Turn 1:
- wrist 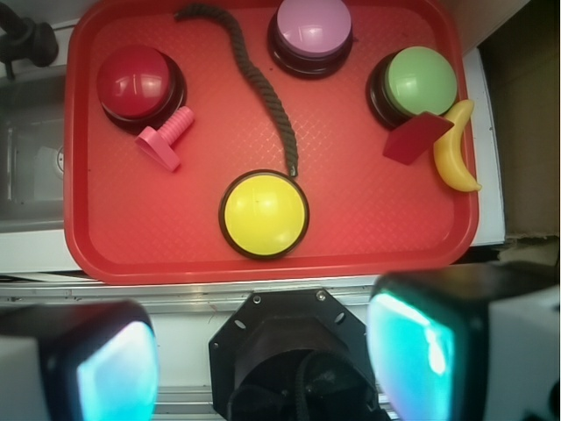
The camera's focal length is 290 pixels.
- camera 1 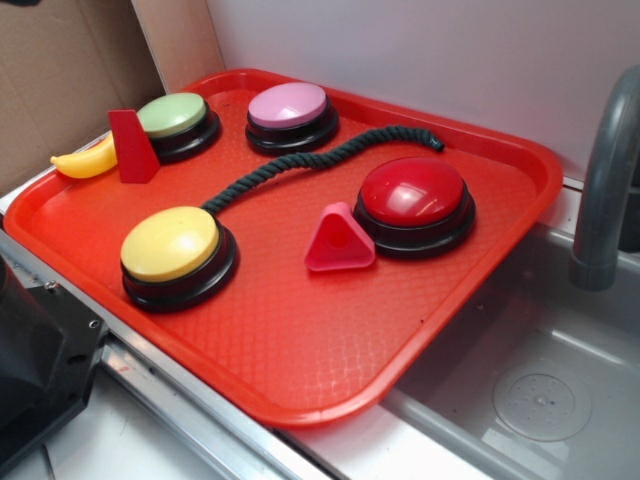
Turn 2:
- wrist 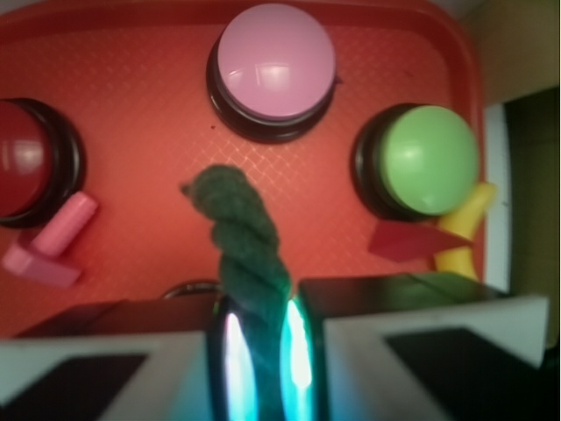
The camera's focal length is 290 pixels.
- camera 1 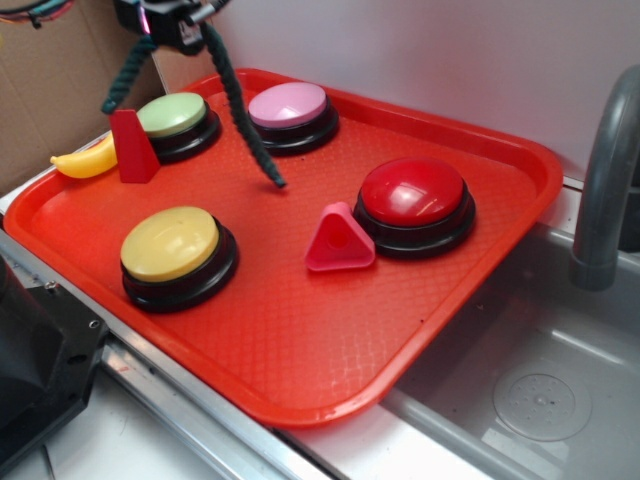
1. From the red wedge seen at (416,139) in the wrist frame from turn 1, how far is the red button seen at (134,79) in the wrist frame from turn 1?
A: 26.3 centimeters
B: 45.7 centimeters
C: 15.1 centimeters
A
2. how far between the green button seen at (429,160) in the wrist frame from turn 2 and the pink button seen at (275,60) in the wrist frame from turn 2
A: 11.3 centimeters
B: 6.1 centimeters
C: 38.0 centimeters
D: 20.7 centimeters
A
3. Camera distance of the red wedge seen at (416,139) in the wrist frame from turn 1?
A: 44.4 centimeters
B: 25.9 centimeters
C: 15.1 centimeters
B
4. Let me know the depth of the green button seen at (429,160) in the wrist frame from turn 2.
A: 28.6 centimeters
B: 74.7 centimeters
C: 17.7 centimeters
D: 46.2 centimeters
C
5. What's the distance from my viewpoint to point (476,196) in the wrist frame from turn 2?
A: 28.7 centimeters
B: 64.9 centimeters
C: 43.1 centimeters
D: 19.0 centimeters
D
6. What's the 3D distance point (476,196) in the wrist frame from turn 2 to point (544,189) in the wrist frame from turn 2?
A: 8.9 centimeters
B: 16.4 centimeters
A
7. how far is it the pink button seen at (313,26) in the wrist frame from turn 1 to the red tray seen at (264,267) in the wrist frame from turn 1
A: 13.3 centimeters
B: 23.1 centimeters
B
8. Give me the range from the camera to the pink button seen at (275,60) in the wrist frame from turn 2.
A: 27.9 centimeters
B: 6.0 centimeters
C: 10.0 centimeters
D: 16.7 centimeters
D
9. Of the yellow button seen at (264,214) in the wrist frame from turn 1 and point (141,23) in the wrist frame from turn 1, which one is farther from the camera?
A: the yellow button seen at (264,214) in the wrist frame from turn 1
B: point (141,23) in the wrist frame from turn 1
B
